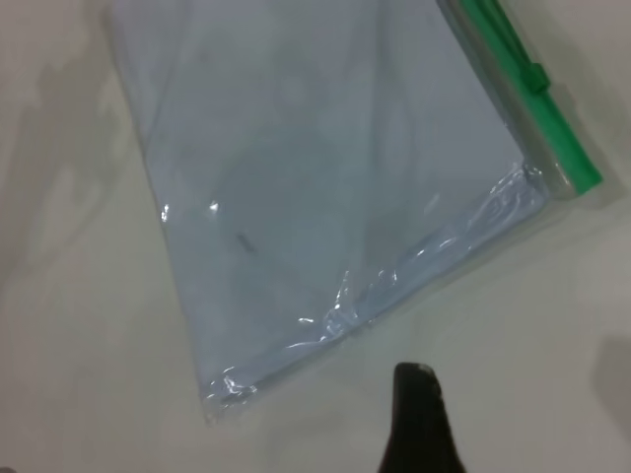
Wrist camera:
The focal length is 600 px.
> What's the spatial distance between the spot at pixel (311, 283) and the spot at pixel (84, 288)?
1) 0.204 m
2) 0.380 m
1
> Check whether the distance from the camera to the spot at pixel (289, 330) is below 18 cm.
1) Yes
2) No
2
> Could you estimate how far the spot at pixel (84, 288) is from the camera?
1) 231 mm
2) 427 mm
2
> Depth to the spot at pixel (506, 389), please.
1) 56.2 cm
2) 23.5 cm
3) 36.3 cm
2
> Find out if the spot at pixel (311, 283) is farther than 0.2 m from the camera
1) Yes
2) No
1
